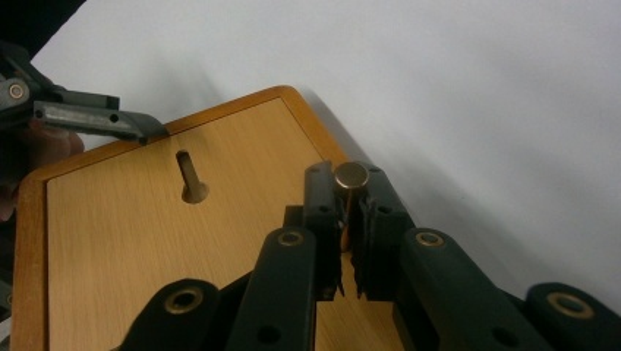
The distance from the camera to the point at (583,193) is 10.3cm.
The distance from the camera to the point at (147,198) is 11.1cm.
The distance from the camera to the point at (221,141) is 12.6cm.
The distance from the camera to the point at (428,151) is 13.1cm.
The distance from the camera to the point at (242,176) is 11.3cm.
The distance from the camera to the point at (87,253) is 9.8cm.
